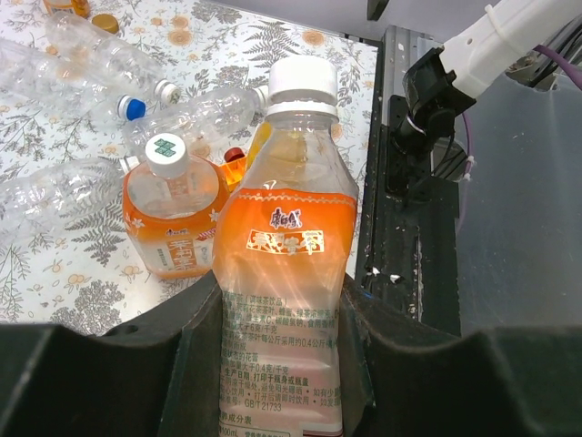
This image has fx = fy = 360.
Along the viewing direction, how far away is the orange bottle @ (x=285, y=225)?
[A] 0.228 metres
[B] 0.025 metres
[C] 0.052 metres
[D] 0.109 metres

[D] 0.109 metres

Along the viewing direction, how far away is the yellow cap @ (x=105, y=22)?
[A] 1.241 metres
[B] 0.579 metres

[B] 0.579 metres

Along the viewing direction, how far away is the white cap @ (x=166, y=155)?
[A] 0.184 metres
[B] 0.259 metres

[B] 0.259 metres

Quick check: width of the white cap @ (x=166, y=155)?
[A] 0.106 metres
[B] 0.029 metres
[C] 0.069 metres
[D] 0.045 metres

[B] 0.029 metres

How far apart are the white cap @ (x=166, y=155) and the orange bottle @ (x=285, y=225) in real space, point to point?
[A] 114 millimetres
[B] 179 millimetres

[B] 179 millimetres

